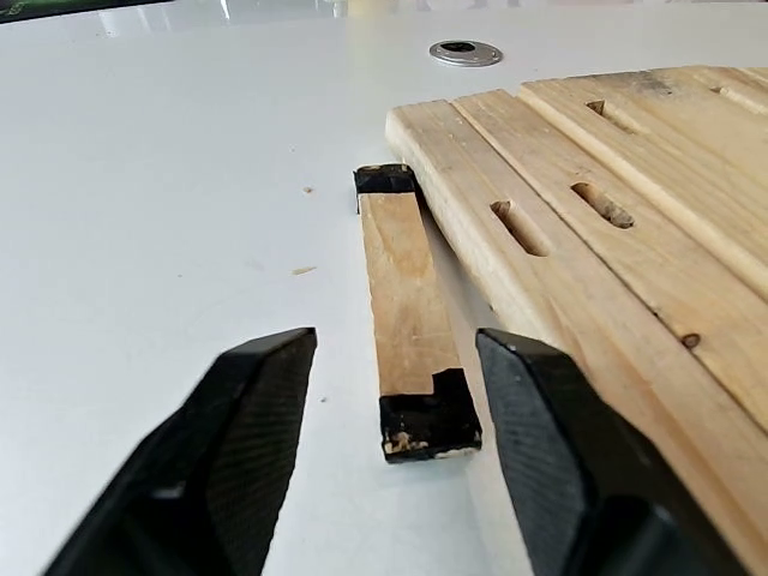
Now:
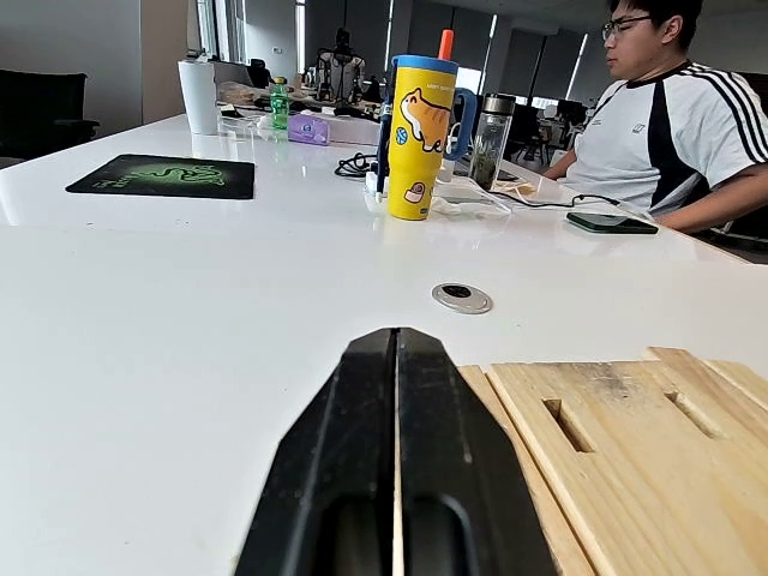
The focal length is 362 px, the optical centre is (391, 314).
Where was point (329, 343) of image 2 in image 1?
[326, 111]
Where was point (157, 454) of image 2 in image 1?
[178, 216]
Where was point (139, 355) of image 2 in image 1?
[116, 145]
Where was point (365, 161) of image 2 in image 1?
out of view
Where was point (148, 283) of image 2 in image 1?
[93, 87]
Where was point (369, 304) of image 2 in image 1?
[359, 72]
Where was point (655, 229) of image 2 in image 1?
out of view
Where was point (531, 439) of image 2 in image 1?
[578, 133]
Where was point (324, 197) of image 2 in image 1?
out of view
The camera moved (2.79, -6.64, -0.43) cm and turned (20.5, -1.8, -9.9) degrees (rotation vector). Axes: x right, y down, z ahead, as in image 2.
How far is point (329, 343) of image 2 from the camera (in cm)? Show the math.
Same point in image 1: (326, 111)
Lens distortion: small
With the camera's turn undone = (326, 111) rotated by (-20.5, 1.8, 9.9) degrees = (366, 252)
Shift in y = 252 - 343 = -91 px
Pixels from centre = 252 - 314 = -62 px
Depth = (focal length * move down - pixels from centre * move ahead) / shift = (362 * (-6.64) - (-62) * (-0.43)) / (-91) = (-2403.68 - 26.66) / (-91) = -2430.34 / (-91) = 26.7 cm
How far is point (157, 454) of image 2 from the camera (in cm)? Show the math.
Same point in image 1: (178, 216)
Lens distortion: small
With the camera's turn undone = (178, 216) rotated by (-20.5, 1.8, 9.9) degrees = (210, 316)
Shift in y = 316 - 454 = -138 px
Pixels from centre = 316 - 314 = 2 px
Depth = (focal length * move down - pixels from centre * move ahead) / shift = (362 * (-6.64) - 2 * (-0.43)) / (-138) = (-2403.68 - (-0.86)) / (-138) = -2402.82 / (-138) = 17.4 cm
